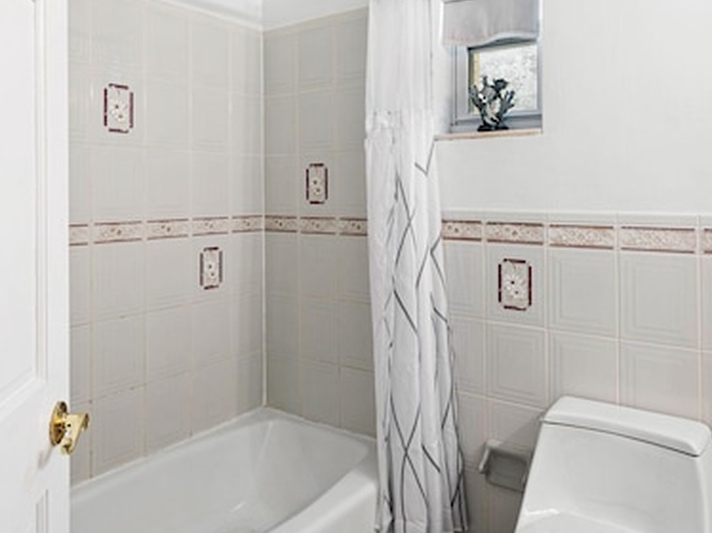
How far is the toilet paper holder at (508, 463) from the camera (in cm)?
186.7
